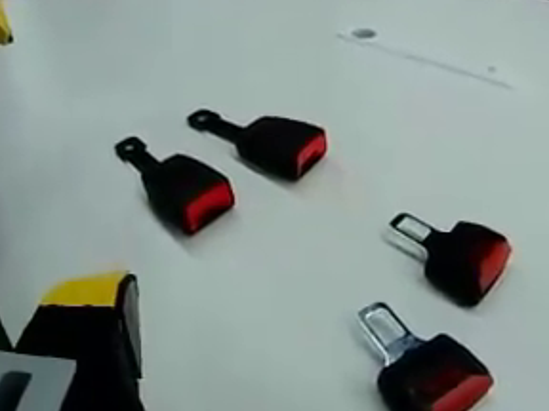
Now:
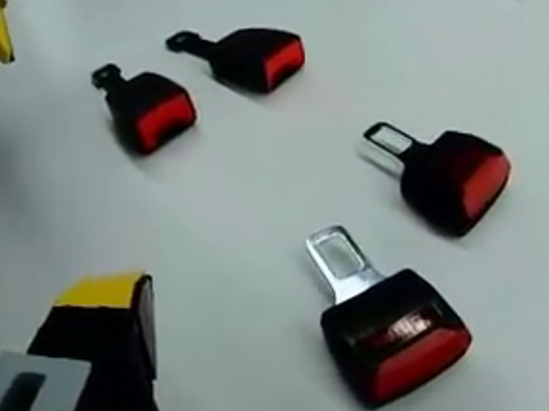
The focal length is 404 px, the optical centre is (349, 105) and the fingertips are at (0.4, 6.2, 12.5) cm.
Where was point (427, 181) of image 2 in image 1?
[449, 265]
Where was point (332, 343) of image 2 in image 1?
[388, 396]
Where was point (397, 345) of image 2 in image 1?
[443, 390]
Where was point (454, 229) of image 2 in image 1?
[469, 300]
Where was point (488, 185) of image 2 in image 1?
[496, 266]
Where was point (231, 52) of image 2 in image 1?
[258, 138]
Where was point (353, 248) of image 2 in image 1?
[395, 320]
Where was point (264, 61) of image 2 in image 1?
[295, 154]
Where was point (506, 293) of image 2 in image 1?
[514, 348]
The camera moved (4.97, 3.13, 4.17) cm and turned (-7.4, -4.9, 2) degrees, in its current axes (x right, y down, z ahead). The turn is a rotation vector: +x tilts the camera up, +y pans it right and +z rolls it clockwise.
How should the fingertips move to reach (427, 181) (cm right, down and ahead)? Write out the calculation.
Same point in image 1: (449, 265)
Lens distortion: too large to triangulate
Depth: about 21.5 cm
Right of the camera: about 4.3 cm
Down from the camera: about 4.2 cm
Offset = (right, down, depth) - fingertips = (4.3, 4.2, 21.5) - (0.4, 6.2, 12.5) = (3.9, -2.0, 9.0) cm
Would closing now pinch that exact spot? no
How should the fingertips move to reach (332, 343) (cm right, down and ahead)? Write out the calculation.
Same point in image 1: (388, 396)
Lens distortion: too large to triangulate
Depth: about 14.8 cm
Right of the camera: about -0.7 cm
Down from the camera: about 10.0 cm
Offset = (right, down, depth) - fingertips = (-0.7, 10.0, 14.8) - (0.4, 6.2, 12.5) = (-1.1, 3.8, 2.3) cm
Would closing now pinch that exact spot? no
